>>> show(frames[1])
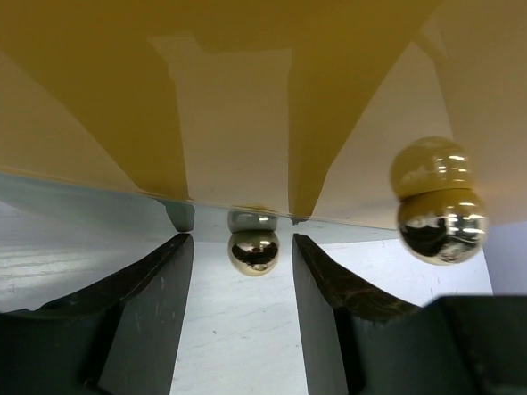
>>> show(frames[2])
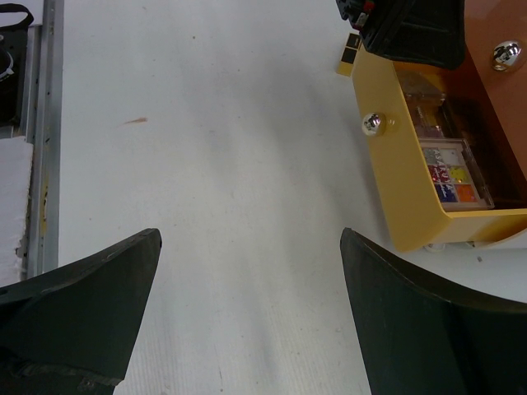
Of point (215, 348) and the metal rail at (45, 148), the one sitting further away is the metal rail at (45, 148).
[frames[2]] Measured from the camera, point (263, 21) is 55.9 centimeters away.
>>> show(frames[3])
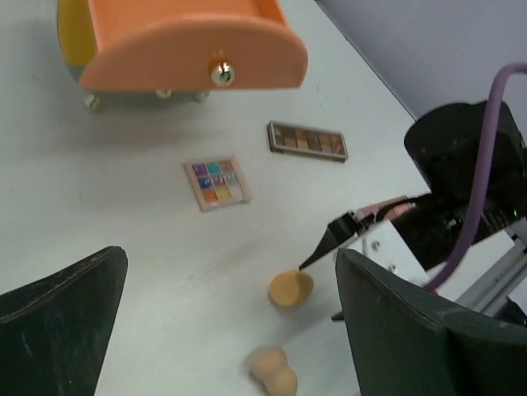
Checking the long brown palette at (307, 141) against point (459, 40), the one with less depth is the long brown palette at (307, 141).
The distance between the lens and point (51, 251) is 38.6 centimeters.
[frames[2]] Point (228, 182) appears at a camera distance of 41.4 centimeters.
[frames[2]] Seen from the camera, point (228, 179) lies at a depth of 41.6 centimeters.
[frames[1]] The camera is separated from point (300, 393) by 22.4 centimeters.
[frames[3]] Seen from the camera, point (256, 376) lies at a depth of 39.5 centimeters.
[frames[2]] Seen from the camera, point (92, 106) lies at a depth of 46.0 centimeters.
